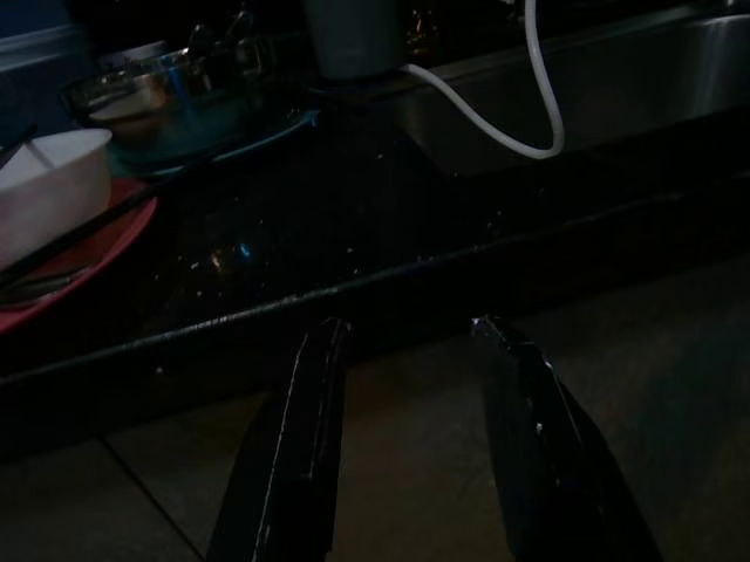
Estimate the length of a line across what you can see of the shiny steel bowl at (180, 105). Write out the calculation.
Physical size: about 13.1 cm
Edges: (99, 127), (267, 83)
Size in the image = sqrt((267 - 99)^2 + (127 - 83)^2) = 174 px
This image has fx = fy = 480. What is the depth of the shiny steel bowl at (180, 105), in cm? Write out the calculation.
Depth = focal length * physical size / size in the image = 480 * 13.1 / 174 = 36.1 cm
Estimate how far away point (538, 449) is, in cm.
7.1
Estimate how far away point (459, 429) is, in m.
0.306
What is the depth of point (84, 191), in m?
0.273
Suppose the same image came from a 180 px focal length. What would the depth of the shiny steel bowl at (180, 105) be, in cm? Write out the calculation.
Depth = focal length * physical size / size in the image = 180 * 13.1 / 174 = 13.6 cm
